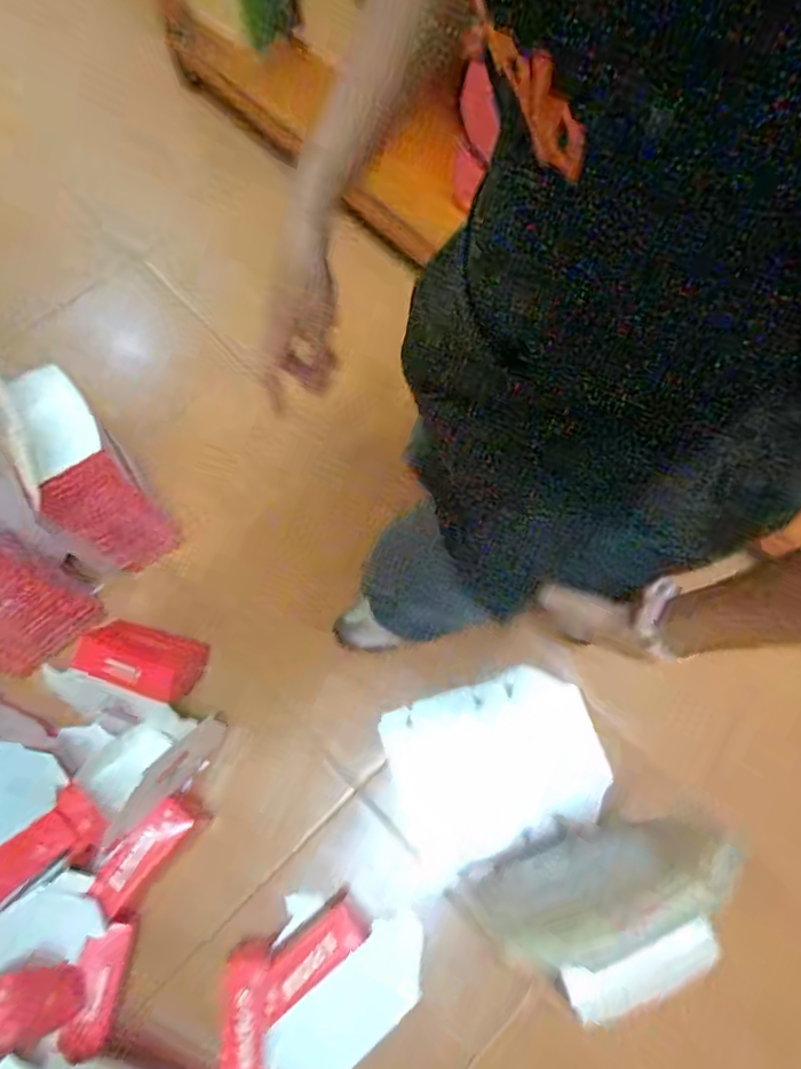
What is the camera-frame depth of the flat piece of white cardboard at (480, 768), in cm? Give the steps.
Edges: (392, 820), (601, 743)
Physical size across the line of sight: about 38.9 cm
Apparent size = sqrt((601 - 392)^2 + (820 - 743)^2) = 223 px
Focal length: about 650 px
Depth = focal length * physical size / apparent size = 650 * 38.9 / 223 = 113.4 cm
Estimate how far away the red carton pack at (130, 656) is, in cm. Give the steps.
Edges: (76, 642), (201, 679)
Physical size across the line of sight: about 22.5 cm
Apparent size = sqrt((201 - 76)^2 + (679 - 642)^2) = 130 px
Depth = focal length * physical size / apparent size = 650 * 22.5 / 130 = 112.5 cm
